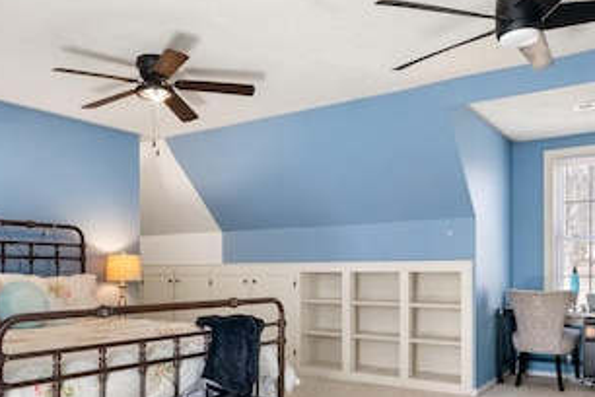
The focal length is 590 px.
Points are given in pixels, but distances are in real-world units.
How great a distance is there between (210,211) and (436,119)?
3.01m

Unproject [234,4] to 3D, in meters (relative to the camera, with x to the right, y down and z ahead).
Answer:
(-0.34, -1.02, 3.27)

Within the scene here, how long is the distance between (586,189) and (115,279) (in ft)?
15.1

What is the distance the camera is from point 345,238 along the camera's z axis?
240 inches

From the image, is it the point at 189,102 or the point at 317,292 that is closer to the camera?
the point at 189,102

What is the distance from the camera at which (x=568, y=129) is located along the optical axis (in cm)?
565

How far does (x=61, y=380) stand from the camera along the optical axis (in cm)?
247

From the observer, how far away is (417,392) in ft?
17.2

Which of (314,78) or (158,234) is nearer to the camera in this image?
(314,78)

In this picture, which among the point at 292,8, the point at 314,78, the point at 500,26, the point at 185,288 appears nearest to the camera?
the point at 500,26

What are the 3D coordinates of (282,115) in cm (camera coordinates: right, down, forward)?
(-14, -73, 548)

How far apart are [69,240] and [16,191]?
618 millimetres

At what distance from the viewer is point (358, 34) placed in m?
3.71

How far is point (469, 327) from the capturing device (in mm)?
5083

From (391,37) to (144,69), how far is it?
1525 millimetres

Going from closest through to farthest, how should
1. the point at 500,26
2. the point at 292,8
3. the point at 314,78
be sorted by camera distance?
the point at 500,26
the point at 292,8
the point at 314,78

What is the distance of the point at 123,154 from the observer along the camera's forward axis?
5811 millimetres

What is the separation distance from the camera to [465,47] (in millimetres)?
3979

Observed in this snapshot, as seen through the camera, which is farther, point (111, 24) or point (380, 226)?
point (380, 226)

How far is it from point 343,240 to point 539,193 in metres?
2.04

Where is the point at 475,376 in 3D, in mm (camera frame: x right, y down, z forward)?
(1563, 1575, 5076)

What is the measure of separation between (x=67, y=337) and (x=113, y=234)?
2.40 metres

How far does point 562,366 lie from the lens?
565cm
